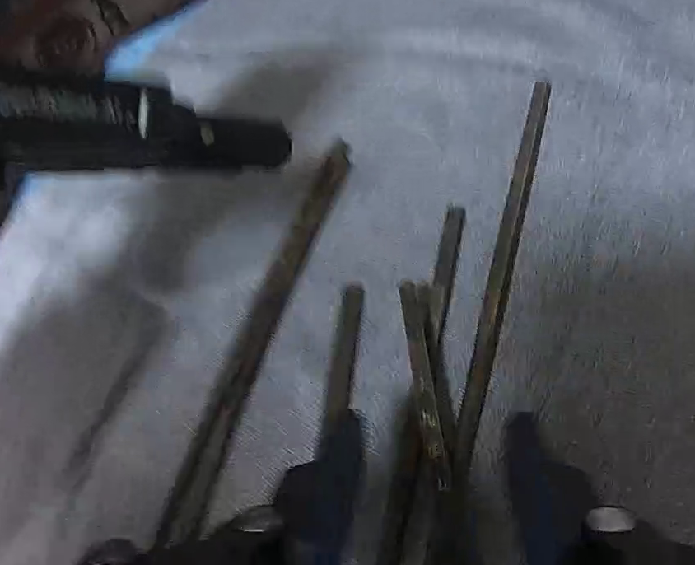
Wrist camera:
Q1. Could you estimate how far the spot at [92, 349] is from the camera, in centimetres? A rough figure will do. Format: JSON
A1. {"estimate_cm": 22}

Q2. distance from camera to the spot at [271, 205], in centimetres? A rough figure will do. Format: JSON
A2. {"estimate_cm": 22}

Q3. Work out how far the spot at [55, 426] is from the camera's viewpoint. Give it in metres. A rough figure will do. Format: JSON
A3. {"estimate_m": 0.20}

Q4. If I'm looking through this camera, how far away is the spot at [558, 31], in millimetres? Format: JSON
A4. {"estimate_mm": 214}

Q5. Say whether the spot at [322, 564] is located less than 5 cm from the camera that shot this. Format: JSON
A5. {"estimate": false}

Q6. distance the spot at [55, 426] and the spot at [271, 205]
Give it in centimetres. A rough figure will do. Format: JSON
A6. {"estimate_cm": 15}

